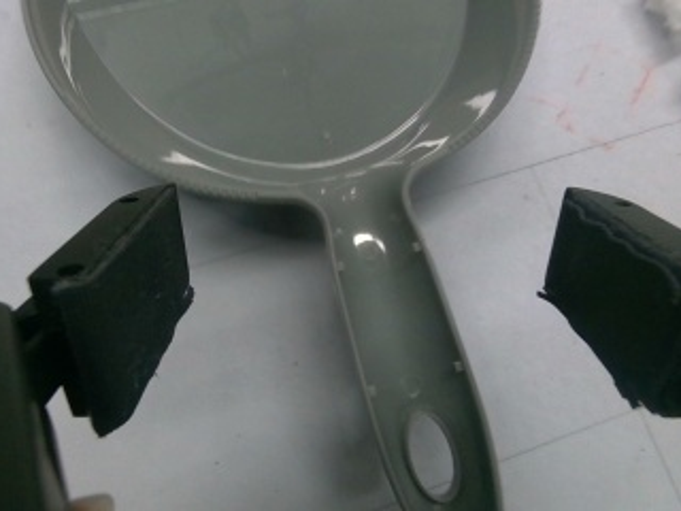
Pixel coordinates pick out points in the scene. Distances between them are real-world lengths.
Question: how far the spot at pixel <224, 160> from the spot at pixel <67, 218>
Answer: The spot at pixel <67, 218> lies at a distance from the spot at pixel <224, 160> of about 0.06 m.

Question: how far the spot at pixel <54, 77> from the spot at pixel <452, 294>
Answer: The spot at pixel <452, 294> lies at a distance from the spot at pixel <54, 77> of about 0.16 m.

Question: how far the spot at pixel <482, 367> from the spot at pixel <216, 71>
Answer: The spot at pixel <216, 71> lies at a distance from the spot at pixel <482, 367> of about 0.14 m.

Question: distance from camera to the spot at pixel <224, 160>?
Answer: The photo places the spot at pixel <224, 160> at a depth of 0.17 m.

